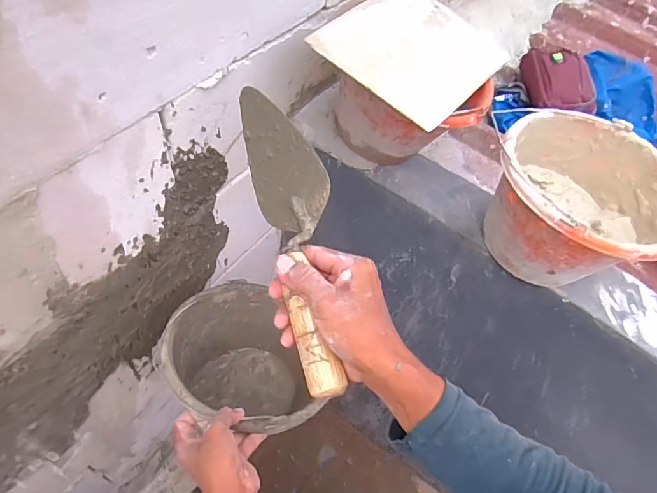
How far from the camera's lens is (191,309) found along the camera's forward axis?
2.155ft

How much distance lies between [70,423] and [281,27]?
0.649m

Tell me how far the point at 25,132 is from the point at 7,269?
0.466ft

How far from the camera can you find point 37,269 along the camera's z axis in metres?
0.435

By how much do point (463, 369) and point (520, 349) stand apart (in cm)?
15.9

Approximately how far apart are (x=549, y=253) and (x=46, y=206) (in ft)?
1.930

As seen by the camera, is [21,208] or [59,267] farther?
[59,267]

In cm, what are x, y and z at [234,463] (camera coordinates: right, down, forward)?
(-10.1, 23.2, 46.1)

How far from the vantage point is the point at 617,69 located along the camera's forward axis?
0.958m

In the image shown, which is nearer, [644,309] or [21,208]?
[21,208]

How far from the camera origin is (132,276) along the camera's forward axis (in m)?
0.581

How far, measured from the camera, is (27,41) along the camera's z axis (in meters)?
0.319

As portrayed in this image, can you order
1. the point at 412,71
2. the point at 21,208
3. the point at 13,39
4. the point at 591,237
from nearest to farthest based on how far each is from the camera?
the point at 13,39
the point at 21,208
the point at 591,237
the point at 412,71

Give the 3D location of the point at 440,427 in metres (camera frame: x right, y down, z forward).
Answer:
(0.086, 0.141, 0.348)

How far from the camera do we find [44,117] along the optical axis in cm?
36.2

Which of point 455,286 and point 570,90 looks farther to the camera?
point 570,90

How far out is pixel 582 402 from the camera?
2.571ft

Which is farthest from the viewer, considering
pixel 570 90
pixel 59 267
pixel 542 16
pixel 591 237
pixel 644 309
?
pixel 542 16

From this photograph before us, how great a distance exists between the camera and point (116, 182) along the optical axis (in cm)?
46.9

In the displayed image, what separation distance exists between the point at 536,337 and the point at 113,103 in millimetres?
708

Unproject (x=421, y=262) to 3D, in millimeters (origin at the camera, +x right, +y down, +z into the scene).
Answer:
(163, 29, 799)

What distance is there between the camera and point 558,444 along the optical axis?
88.5 centimetres

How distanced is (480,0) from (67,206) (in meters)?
1.105
